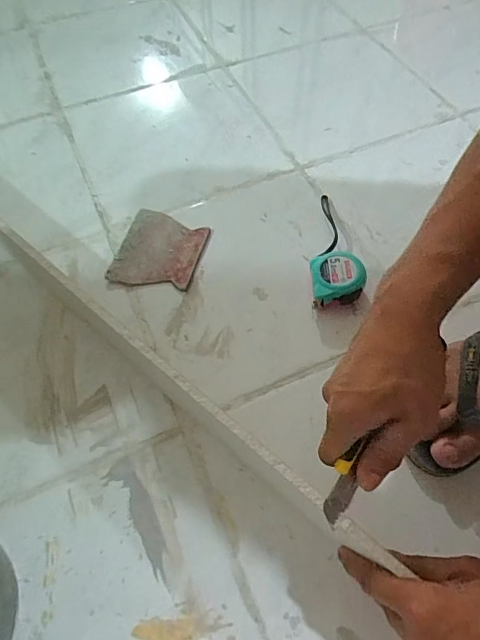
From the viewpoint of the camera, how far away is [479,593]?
280mm

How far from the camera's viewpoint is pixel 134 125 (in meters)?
0.713

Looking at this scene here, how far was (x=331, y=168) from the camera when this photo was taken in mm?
661

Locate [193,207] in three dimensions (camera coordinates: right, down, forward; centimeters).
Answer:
(-6.7, -16.2, 62.5)

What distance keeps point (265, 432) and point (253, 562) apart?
12.2 centimetres

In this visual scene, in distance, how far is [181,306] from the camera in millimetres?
540

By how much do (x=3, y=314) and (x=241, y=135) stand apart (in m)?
0.444

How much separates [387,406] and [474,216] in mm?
143

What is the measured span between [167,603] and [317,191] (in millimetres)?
536

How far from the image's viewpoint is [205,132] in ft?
2.282

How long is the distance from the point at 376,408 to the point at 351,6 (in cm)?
93.2

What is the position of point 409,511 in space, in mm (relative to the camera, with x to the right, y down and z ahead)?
(164, 186, 420)

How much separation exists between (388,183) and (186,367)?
0.412m

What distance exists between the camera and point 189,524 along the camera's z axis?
1.361ft

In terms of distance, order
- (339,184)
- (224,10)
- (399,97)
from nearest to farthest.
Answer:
(339,184)
(399,97)
(224,10)

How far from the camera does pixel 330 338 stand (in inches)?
20.18

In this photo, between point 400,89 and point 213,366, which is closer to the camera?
point 213,366

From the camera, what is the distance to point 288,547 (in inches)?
15.94

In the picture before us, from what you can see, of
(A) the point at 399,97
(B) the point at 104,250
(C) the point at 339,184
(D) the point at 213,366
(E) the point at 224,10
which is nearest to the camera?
(D) the point at 213,366

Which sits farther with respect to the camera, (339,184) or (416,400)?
(339,184)

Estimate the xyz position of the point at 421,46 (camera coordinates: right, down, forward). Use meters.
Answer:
(0.350, -0.528, 0.838)

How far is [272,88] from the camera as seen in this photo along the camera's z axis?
0.756 m
